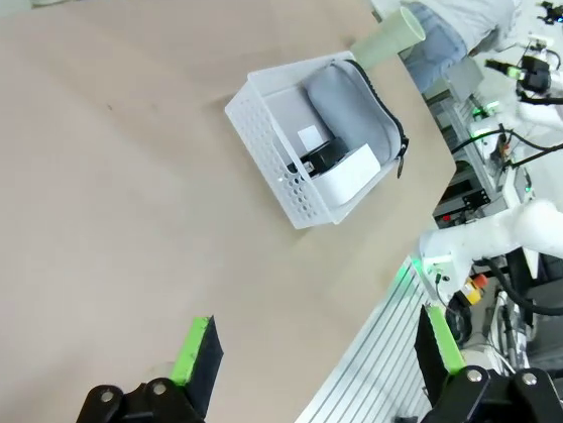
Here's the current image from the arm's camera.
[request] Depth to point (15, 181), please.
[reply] approximately 0.281 m
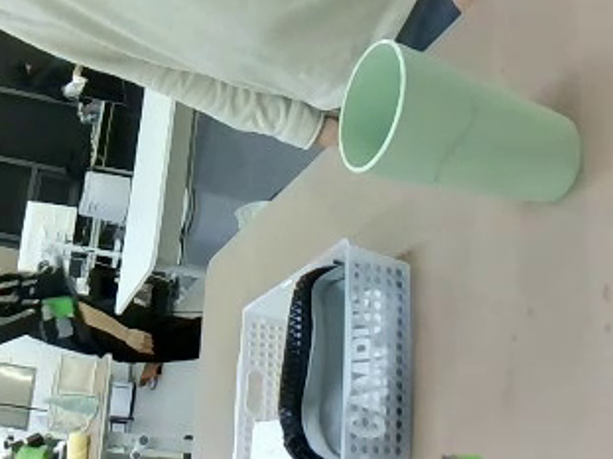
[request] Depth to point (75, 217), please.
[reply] approximately 5.445 m
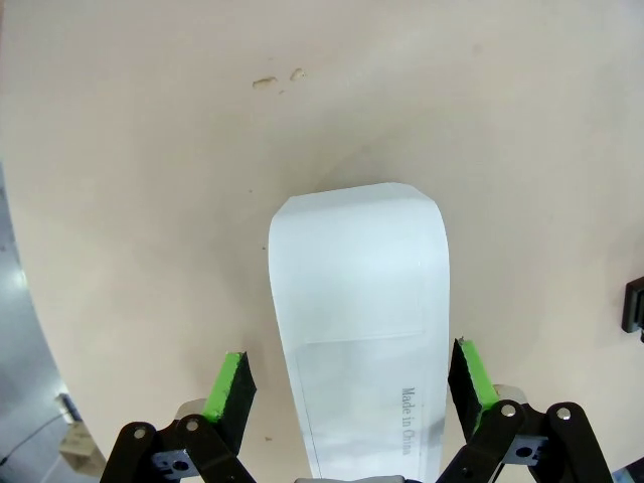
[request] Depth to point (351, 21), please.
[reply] approximately 0.133 m
